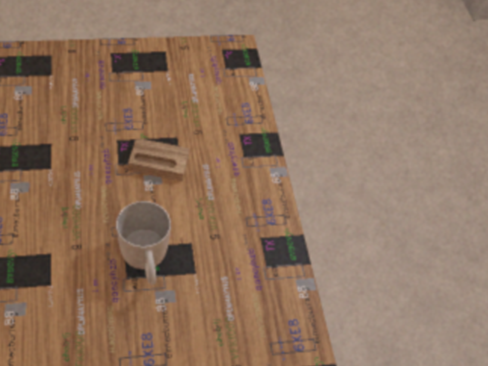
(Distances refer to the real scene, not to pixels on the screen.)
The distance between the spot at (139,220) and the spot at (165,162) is 0.127 m.
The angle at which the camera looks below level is 53 degrees.
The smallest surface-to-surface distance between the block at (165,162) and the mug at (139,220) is 0.099 m.
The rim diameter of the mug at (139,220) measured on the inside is 0.072 m.
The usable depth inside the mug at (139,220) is 0.067 m.
